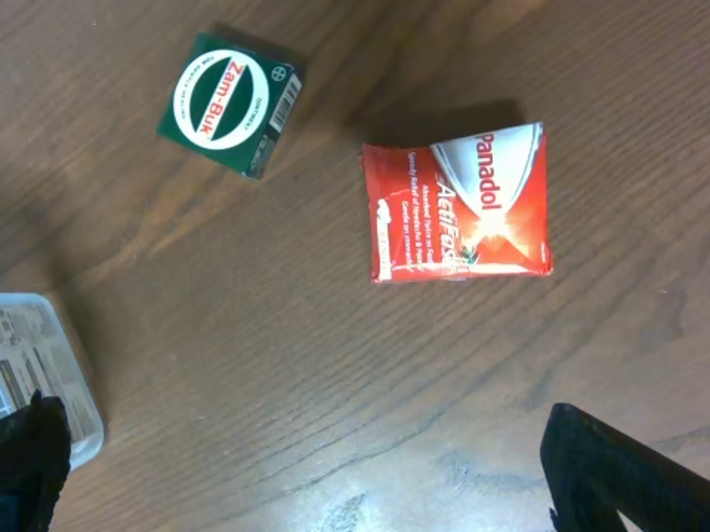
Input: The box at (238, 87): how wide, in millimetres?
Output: Approximately 64 millimetres.
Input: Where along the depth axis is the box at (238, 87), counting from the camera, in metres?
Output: About 0.260 metres.
